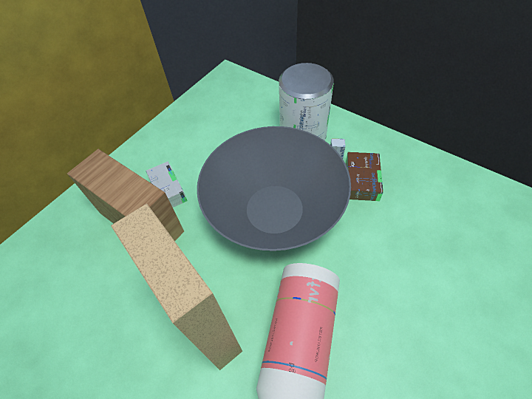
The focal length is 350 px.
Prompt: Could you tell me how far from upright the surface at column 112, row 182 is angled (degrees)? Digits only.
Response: 90

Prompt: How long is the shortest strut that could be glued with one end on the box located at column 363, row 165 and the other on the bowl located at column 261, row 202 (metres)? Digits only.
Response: 0.033

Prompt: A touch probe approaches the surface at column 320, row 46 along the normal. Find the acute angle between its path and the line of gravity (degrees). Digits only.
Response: 90

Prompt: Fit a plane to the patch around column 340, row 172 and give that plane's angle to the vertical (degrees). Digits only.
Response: 33

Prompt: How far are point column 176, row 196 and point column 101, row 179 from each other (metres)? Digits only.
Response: 0.101

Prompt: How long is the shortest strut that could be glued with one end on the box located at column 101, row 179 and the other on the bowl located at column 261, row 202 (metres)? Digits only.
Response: 0.032

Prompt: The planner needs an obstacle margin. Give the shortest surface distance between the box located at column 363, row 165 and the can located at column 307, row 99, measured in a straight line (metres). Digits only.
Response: 0.046

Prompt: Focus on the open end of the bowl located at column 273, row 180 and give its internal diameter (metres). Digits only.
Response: 0.184

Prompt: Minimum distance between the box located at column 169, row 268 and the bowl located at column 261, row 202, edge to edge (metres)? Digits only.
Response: 0.052

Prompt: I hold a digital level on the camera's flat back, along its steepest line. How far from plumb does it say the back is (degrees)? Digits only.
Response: 56

